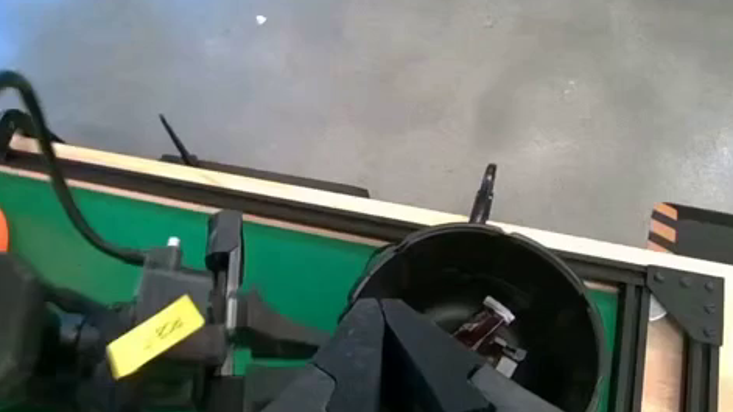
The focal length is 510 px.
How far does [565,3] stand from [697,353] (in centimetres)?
154.6

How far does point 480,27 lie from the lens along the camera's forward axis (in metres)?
1.719

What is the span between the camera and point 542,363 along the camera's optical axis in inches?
16.41

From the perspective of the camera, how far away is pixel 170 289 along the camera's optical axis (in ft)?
0.728

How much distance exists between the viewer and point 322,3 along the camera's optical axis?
1869 millimetres

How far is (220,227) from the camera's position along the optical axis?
303mm

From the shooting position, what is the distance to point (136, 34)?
1.954 metres

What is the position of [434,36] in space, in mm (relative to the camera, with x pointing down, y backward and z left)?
(-565, -1729, -226)

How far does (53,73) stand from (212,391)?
6.991 feet

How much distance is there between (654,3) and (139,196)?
170.3 cm

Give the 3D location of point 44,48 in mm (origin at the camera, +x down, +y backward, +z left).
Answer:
(-642, -2006, 1318)

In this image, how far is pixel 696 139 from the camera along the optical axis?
1.444 meters

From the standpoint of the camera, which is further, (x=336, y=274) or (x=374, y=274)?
(x=336, y=274)

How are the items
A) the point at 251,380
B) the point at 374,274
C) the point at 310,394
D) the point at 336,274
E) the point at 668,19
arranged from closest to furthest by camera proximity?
1. the point at 310,394
2. the point at 251,380
3. the point at 374,274
4. the point at 336,274
5. the point at 668,19

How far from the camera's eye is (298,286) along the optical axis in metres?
0.514

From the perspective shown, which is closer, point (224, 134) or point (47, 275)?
point (47, 275)

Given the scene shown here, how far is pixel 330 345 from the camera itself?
0.079 metres

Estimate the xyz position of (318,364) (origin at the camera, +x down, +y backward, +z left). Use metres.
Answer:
(0.023, -0.071, 0.007)

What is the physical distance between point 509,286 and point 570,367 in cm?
8.1

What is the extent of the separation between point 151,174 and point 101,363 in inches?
15.34

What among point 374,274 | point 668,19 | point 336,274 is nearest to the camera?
point 374,274

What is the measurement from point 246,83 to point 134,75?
467 mm

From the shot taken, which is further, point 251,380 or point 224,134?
point 224,134
